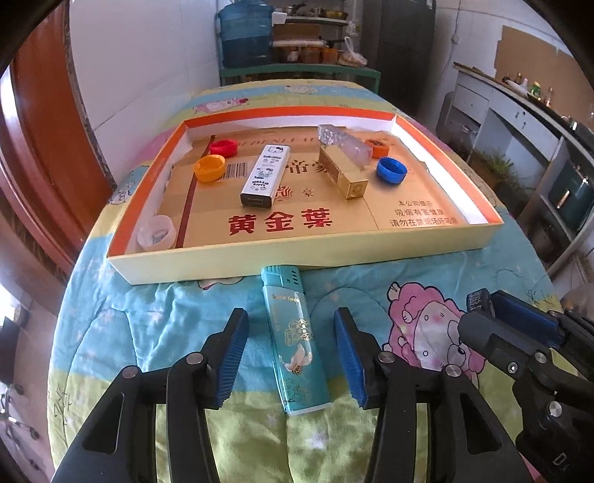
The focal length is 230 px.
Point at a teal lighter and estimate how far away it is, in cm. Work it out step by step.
Location: (294, 345)
Edges: (272, 342), (313, 334)
Span in pixels = sqrt((313 - 272)^2 + (342 - 334)^2) = 42 px
Actual span: about 2.1 cm
Distance = focal length * actual span / span in pixels = 230 * 2.1 / 42 = 11.5 cm
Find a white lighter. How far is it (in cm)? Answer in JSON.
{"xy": [266, 174], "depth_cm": 18.0}
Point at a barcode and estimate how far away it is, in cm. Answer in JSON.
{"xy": [236, 171], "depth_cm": 20.1}
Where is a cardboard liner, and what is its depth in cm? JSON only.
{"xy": [408, 207], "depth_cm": 18.1}
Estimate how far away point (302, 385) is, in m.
0.095
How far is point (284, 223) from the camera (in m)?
0.166
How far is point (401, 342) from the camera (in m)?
0.114
